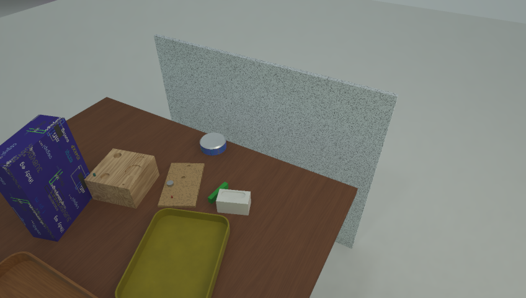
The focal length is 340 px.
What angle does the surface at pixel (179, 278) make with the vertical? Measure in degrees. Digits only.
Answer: 90
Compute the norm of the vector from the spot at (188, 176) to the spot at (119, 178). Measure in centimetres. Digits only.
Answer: 19
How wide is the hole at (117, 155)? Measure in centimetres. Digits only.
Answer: 2
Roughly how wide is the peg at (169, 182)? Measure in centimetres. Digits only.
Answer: 2
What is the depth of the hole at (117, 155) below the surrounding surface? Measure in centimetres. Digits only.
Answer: 1
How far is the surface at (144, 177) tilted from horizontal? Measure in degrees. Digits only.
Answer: 90
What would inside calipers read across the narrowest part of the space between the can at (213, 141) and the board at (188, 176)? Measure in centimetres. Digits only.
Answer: 4
